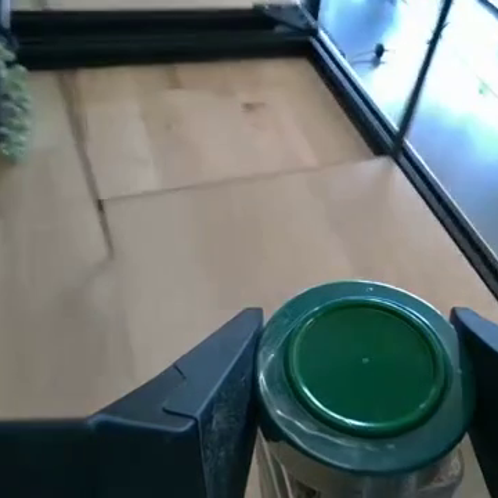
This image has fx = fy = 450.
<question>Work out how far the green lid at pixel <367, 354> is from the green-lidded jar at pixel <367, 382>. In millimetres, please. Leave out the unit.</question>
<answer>6</answer>
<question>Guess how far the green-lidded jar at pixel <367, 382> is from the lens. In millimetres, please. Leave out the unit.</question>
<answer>83</answer>
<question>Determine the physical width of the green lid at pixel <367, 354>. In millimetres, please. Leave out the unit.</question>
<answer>29</answer>
